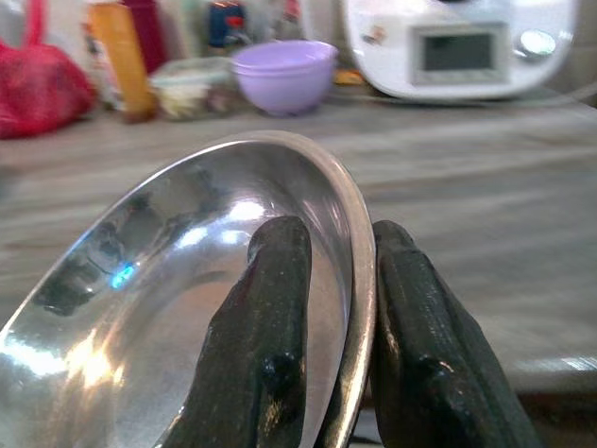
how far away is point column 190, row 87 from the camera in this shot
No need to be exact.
52 centimeters
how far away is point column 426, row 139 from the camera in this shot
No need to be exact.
43 centimeters
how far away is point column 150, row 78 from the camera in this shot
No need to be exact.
53 centimeters
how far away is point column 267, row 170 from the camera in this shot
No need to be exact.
15 centimeters
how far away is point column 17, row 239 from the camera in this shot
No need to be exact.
31 centimeters
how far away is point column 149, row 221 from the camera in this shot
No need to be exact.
18 centimeters
